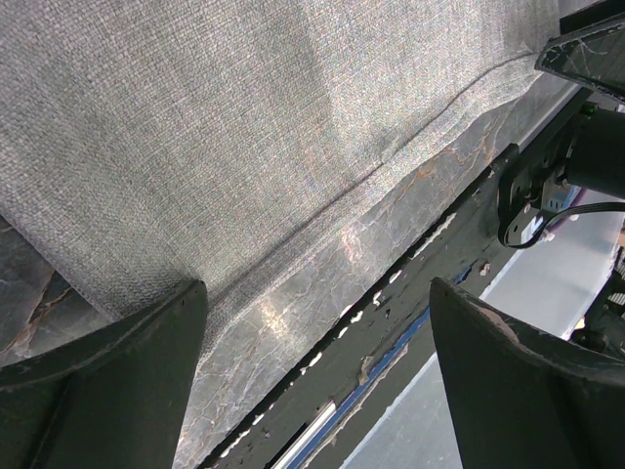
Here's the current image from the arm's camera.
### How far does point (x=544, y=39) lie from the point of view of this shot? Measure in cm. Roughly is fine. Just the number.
24

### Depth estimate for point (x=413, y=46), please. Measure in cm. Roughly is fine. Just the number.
18

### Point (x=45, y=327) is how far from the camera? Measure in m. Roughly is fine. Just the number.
0.12

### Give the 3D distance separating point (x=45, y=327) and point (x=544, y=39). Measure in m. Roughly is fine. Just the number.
0.28

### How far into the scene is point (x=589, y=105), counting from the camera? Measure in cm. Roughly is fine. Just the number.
33

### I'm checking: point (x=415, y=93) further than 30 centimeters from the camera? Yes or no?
No.

